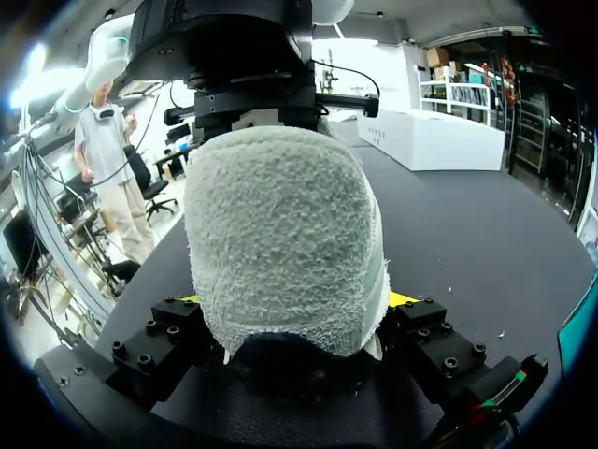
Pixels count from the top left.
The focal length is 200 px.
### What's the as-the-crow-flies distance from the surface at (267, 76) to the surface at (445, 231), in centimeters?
That's roughly 20.7 cm.

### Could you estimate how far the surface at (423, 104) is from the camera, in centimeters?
Roughly 338.4 cm.

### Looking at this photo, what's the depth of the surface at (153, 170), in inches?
Depth: 106.7 in.

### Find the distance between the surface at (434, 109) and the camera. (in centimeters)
I'd say 332.2 cm.

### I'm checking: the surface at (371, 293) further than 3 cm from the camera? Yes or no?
yes

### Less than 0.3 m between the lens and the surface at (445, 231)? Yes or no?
yes

